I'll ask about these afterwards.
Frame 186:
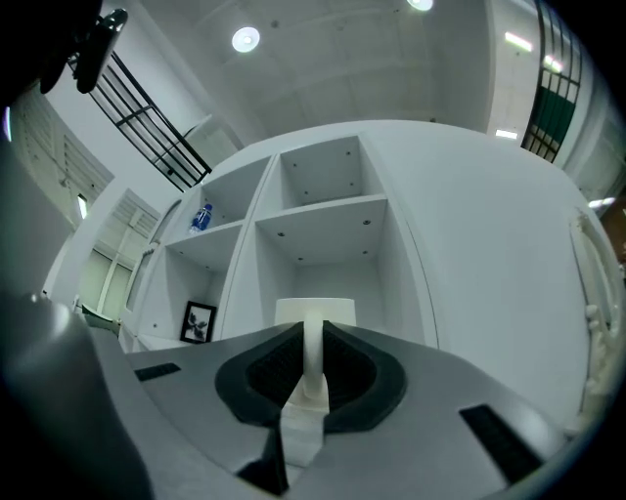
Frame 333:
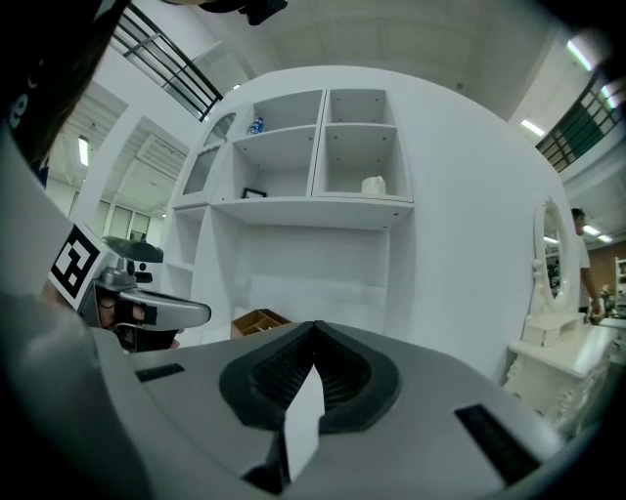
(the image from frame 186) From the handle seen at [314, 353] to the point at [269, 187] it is 37.0 centimetres.
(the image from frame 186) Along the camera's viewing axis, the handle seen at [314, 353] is 10.4 centimetres out.
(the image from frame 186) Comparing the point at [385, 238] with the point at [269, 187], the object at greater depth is the point at [269, 187].
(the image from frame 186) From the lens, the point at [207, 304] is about 50.2 centimetres away.
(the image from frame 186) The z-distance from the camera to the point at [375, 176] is 28.2 centimetres.
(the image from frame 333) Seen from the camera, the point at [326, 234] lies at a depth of 64.5 centimetres.
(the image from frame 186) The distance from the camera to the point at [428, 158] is 53.5 centimetres.
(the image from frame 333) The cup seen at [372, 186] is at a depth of 42.0 centimetres.
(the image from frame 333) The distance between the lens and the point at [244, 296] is 68.4 centimetres.
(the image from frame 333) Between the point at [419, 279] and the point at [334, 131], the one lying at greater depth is the point at [334, 131].
